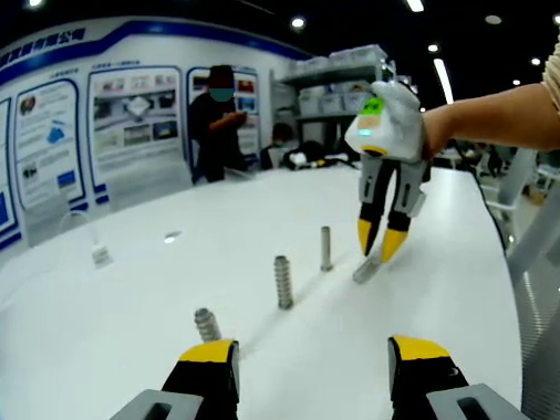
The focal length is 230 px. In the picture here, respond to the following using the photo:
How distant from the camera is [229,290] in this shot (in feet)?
0.876

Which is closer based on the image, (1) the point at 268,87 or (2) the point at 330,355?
(2) the point at 330,355

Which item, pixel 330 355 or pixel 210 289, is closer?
pixel 330 355

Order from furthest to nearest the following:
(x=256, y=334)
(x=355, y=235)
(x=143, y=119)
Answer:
(x=143, y=119) → (x=355, y=235) → (x=256, y=334)

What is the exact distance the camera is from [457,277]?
0.736 feet

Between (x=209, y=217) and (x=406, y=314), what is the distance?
19.66 inches

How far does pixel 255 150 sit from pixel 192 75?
1.204 meters

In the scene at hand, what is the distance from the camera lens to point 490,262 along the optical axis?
0.236m

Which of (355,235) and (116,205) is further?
(116,205)

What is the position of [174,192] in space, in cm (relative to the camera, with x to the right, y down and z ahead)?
(-50.8, -8.9, 104.9)

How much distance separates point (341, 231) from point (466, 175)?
1.176m

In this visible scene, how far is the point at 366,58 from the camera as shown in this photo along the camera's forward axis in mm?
1989

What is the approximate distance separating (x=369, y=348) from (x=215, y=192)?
2.740 ft

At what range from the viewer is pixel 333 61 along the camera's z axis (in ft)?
7.578

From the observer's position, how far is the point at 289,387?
0.135 metres

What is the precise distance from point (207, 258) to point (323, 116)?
8.731ft

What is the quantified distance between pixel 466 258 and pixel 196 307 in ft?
1.225

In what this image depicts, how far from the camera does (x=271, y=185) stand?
93.7 centimetres

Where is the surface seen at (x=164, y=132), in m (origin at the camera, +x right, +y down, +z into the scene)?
(-1.093, -0.740, 1.934)

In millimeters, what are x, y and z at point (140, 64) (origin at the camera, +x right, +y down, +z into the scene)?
(-1328, -1355, 1575)

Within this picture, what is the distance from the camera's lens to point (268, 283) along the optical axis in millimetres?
274

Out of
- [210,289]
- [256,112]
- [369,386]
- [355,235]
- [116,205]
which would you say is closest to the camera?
[369,386]

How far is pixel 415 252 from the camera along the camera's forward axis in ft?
0.996
